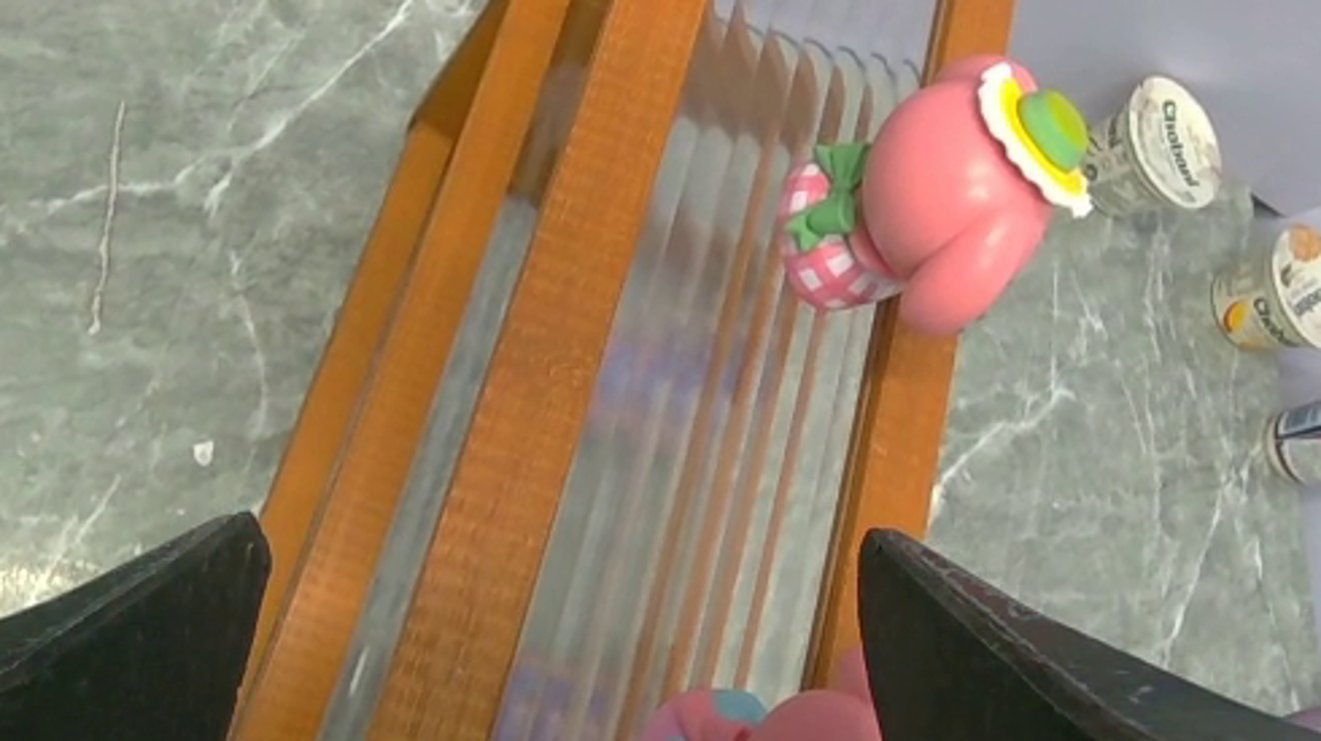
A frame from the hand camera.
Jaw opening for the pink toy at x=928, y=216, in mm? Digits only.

38

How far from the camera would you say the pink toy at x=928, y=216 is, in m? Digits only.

0.194

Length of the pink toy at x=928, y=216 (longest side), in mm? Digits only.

64

